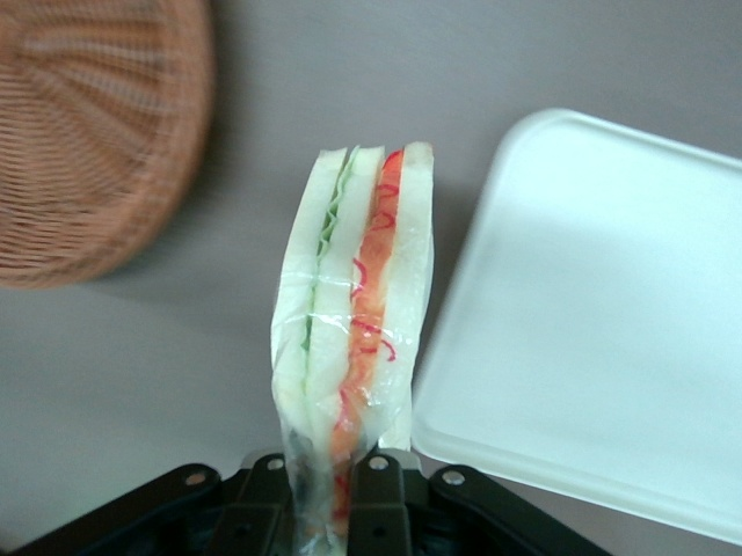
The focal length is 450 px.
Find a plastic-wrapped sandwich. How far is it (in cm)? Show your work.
Pixel: (356, 271)
Endpoints: (271, 336), (415, 355)
Apparent size = sqrt((415 - 271)^2 + (355 - 336)^2) = 145 px
Actual size: about 4.4 cm
Depth = focal length * actual size / apparent size = 450 * 4.4 / 145 = 13.7 cm
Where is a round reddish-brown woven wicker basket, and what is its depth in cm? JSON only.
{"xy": [107, 80], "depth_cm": 27.2}
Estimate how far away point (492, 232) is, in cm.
29.4
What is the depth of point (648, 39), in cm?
24.9
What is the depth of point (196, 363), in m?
0.360
